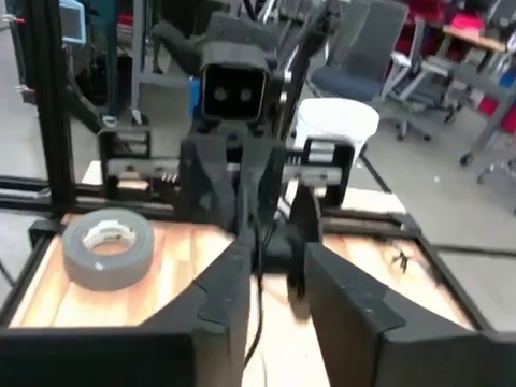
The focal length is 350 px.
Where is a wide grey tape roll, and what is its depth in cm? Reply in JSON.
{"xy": [102, 272], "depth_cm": 49.4}
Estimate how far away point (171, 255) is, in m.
0.602
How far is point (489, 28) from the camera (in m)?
3.426
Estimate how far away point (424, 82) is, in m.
3.422
